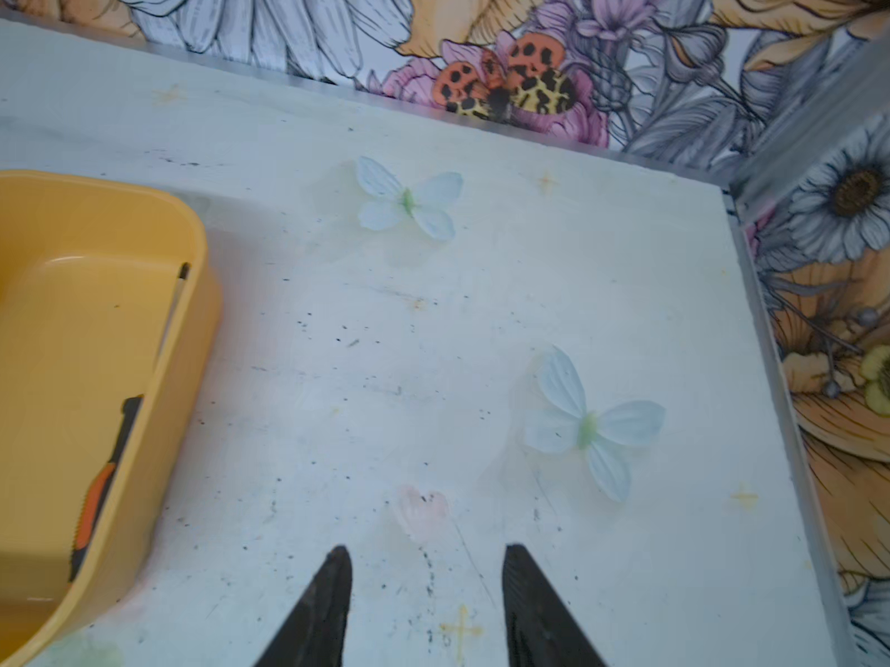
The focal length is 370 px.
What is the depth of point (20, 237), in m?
0.254
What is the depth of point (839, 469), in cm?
33.1
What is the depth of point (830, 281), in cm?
36.6
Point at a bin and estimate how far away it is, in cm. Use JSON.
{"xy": [18, 346], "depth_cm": 25.2}
